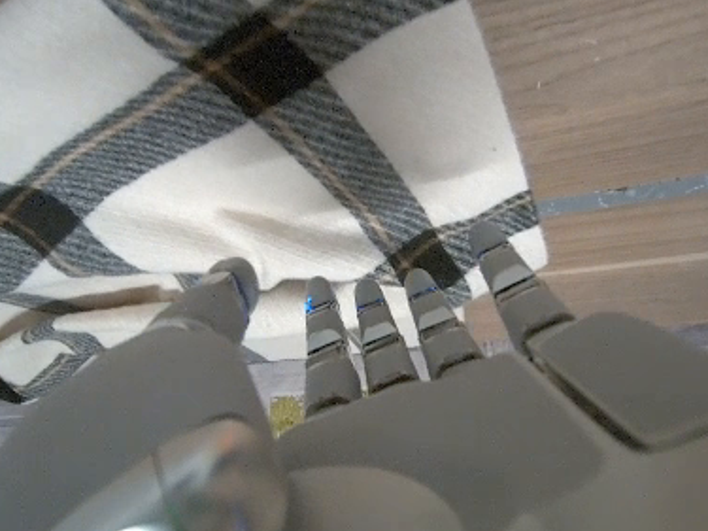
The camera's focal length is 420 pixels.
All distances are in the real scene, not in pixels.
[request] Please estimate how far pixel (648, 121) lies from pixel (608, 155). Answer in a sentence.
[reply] The vector from pixel (648, 121) to pixel (608, 155) has a length of 2.4 centimetres.
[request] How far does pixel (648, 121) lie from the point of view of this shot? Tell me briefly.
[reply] Pixel (648, 121) has a depth from the camera of 20.7 centimetres.
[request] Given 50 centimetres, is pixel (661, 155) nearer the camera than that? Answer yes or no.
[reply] Yes
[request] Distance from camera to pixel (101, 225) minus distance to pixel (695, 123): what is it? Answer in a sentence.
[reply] With pixel (695, 123) set to zero depth, pixel (101, 225) sits at 4.0 centimetres.
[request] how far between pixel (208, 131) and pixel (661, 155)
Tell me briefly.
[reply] Straight-line distance, pixel (208, 131) to pixel (661, 155): 23.2 centimetres.
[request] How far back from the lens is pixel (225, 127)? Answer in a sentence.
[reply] From the viewpoint of this photo, pixel (225, 127) is 19.7 centimetres away.
